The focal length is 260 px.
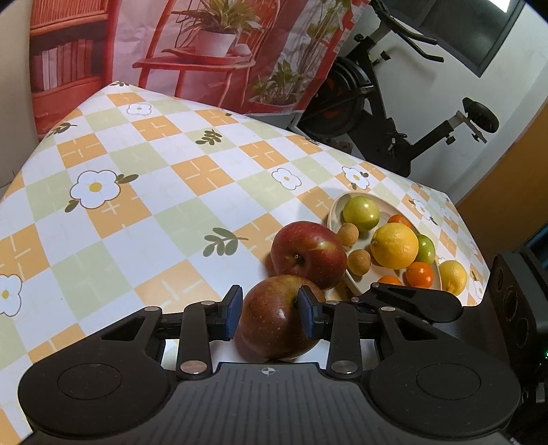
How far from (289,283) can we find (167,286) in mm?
101

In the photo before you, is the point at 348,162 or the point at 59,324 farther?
the point at 348,162

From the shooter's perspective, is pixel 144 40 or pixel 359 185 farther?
pixel 144 40

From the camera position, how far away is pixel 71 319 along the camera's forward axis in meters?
0.144

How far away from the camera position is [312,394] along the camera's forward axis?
5.1cm

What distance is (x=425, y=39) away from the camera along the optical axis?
66.9 cm

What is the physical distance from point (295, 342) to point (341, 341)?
3.21 inches

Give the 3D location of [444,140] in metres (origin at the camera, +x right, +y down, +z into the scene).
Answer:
(1.033, -0.534, 1.180)

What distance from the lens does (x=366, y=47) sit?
3.247 ft

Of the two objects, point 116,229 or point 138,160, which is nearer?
point 116,229

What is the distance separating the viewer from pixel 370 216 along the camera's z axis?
11.86 inches

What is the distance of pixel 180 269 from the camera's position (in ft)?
0.686

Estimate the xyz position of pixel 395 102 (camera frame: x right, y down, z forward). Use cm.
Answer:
(75.8, -77.0, 125.9)

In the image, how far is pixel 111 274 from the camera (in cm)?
18.0

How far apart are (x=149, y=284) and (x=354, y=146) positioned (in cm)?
151.0

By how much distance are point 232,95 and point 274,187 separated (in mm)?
715

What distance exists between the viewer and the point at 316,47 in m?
0.902
